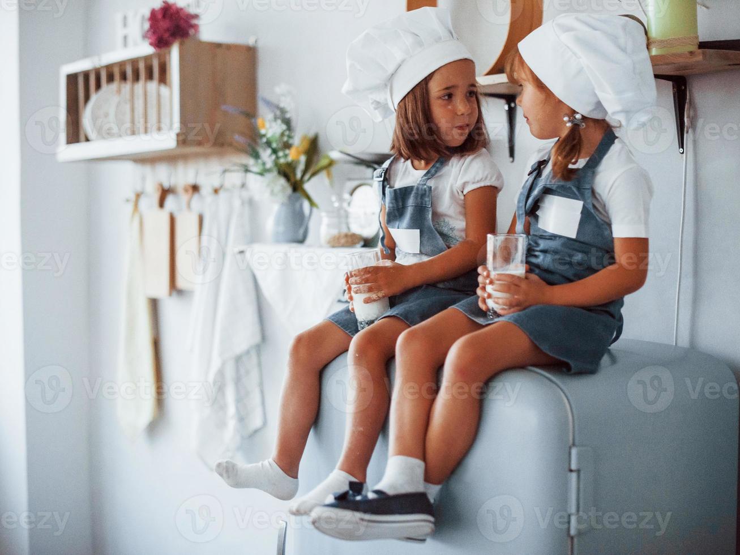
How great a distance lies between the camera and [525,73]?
1.16 meters

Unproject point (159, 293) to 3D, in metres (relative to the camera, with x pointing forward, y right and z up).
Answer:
(2.45, -0.64, -0.05)

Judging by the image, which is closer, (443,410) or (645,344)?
(443,410)

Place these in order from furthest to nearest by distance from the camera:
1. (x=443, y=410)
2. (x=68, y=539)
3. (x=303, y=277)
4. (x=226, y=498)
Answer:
1. (x=68, y=539)
2. (x=226, y=498)
3. (x=303, y=277)
4. (x=443, y=410)

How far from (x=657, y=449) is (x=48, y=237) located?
2243 millimetres

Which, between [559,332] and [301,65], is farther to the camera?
[301,65]

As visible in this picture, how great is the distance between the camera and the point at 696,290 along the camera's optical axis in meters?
1.30

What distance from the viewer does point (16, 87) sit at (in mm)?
2576

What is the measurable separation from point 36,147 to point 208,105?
917 mm

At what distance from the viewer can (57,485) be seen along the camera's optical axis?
2764mm

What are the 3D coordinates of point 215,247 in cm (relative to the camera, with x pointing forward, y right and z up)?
(218, -42, 8)

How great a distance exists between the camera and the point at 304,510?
1.01m

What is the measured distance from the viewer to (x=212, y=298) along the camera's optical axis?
2088 mm

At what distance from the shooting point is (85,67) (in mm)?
2312

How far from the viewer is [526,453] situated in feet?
3.12

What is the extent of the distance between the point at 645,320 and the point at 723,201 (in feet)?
0.81

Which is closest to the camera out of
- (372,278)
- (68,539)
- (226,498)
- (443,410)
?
(443,410)

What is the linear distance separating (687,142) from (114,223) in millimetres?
1994

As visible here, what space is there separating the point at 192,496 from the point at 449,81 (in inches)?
65.5

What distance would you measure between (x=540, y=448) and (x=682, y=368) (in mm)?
315

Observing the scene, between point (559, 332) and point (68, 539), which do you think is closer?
point (559, 332)

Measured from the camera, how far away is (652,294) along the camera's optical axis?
4.48 feet

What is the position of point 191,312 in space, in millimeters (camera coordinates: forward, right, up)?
(2425, -540, -105)
